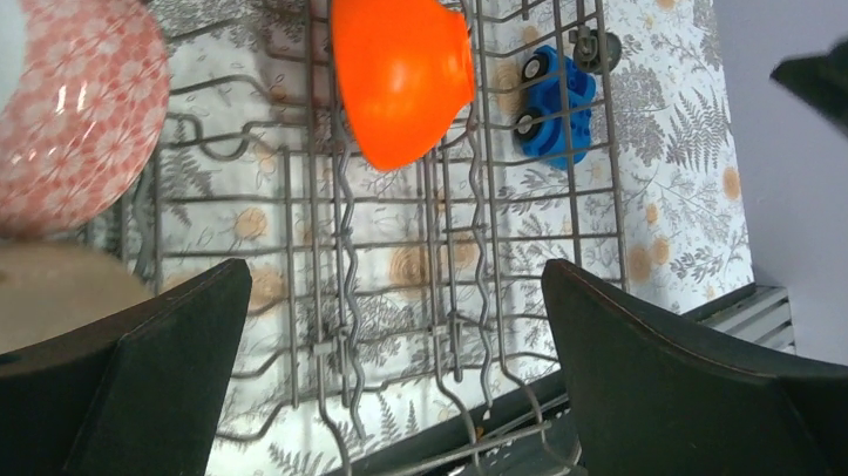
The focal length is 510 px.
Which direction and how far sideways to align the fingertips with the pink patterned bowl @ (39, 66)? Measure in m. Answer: That's 0.116 metres left.
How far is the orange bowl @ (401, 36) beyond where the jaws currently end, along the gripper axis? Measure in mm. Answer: About 136 millimetres along the axis.
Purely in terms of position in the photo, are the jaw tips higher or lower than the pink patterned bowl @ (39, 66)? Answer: The jaw tips are lower in the photo.
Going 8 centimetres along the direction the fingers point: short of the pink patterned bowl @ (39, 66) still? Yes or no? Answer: no
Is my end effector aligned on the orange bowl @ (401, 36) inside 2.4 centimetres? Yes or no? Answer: yes
